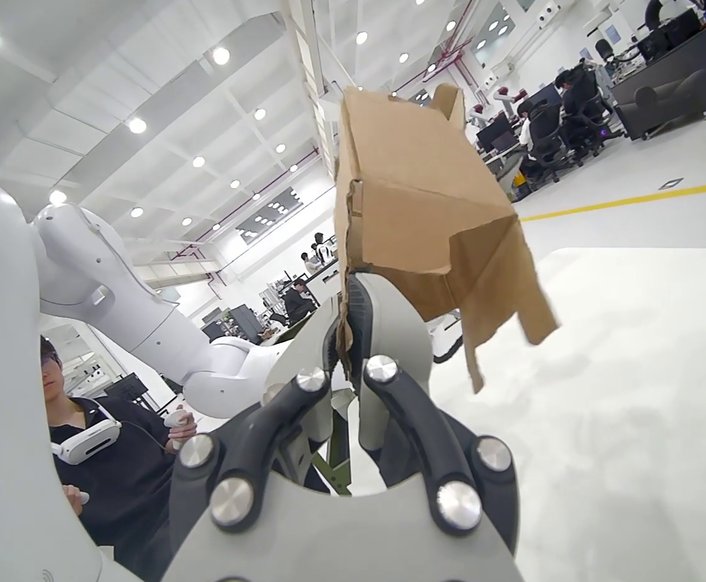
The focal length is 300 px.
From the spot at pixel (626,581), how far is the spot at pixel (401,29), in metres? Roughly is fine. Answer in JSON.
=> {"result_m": 6.8}
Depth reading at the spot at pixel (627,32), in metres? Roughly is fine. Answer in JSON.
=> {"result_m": 3.0}
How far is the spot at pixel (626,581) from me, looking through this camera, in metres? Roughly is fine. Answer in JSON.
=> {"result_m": 0.2}
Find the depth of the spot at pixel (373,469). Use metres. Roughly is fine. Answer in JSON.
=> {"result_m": 0.5}
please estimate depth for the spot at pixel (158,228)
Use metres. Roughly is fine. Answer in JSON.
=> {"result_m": 5.9}
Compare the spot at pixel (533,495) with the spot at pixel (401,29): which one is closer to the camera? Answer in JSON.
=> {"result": "spot at pixel (533,495)"}
